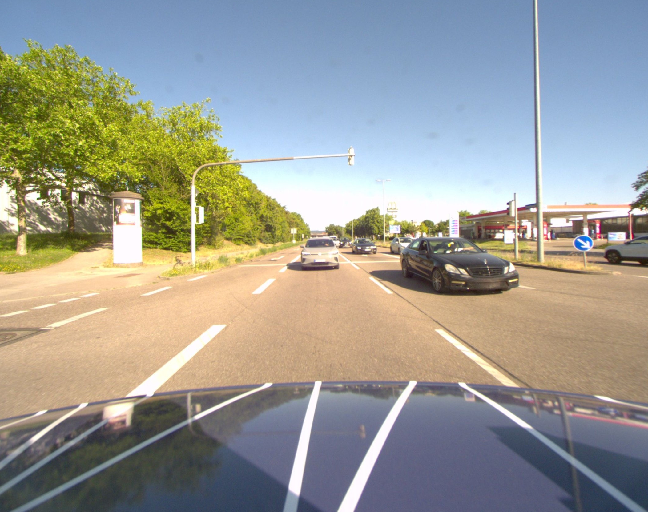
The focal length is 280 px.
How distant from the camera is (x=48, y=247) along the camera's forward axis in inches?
788

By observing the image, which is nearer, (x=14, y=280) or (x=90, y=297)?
(x=90, y=297)

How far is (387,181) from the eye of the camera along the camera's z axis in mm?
43100

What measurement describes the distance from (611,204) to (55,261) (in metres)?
70.3

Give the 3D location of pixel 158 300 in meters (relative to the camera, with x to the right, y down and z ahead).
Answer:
(-4.81, 1.28, 8.12)

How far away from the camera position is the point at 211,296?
8450mm

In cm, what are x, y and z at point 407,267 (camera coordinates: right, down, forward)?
(288, 37, 986)

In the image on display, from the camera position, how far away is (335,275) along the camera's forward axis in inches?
488

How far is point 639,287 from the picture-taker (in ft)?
27.7

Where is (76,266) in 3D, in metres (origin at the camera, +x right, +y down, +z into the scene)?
(-14.09, 0.56, 15.65)

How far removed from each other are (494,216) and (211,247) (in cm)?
5966

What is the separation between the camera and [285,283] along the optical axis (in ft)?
35.0

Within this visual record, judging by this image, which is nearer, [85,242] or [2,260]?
[2,260]

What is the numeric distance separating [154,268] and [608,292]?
19.3 meters

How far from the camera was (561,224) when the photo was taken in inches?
2969

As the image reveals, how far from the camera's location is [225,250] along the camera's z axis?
3012cm

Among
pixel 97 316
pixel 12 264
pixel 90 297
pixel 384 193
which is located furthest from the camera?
pixel 384 193

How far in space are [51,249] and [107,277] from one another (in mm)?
12305

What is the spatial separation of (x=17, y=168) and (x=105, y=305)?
1492cm

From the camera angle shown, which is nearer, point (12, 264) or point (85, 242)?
point (12, 264)

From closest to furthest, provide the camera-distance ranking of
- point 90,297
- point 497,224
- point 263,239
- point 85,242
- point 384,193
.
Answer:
1. point 90,297
2. point 85,242
3. point 384,193
4. point 263,239
5. point 497,224

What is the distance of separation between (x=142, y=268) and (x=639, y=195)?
37.3 m

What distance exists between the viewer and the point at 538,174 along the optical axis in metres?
12.5
